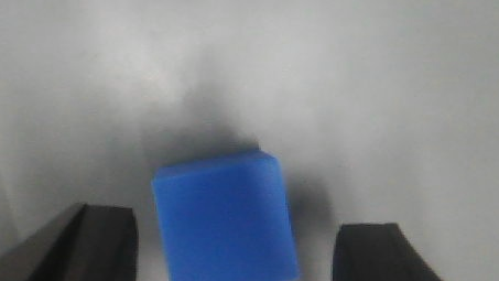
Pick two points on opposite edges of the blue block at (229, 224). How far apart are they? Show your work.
True size ≈ 3.4 cm
Edge pixels: (162, 237), (287, 214)
Size in the image = √((287 − 162)² + (237 − 214)²) = 127 px
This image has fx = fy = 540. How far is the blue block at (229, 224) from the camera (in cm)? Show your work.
Depth = focal length × true size ÷ size in the image = 540 × 3.4 ÷ 127 = 14.5 cm
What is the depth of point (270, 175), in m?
0.146
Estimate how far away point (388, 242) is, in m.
0.107
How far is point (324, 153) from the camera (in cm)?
19.2
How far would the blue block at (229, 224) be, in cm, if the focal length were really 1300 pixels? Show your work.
Depth = focal length × true size ÷ size in the image = 1300 × 3.4 ÷ 127 = 34.8 cm
